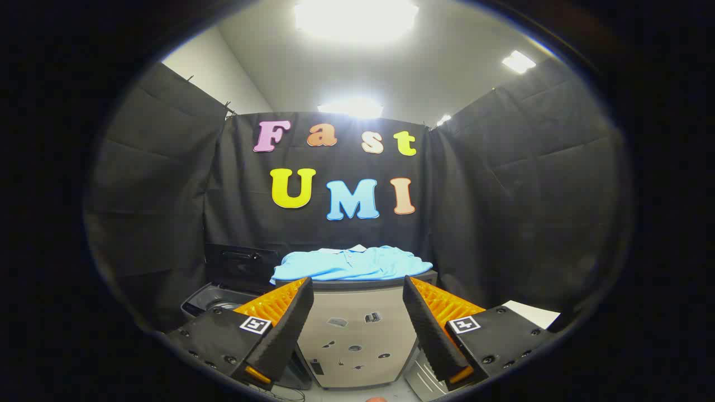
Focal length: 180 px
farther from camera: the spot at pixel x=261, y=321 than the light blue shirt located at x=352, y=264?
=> no
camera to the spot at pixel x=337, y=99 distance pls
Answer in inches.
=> It's about 108.9 inches away.
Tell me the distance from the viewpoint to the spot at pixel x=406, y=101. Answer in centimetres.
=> Around 282.4 centimetres.
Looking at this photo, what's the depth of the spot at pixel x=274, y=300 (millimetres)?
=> About 99 millimetres.
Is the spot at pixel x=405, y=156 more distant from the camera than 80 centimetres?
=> yes
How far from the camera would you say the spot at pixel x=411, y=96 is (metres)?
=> Its depth is about 2.638 metres.
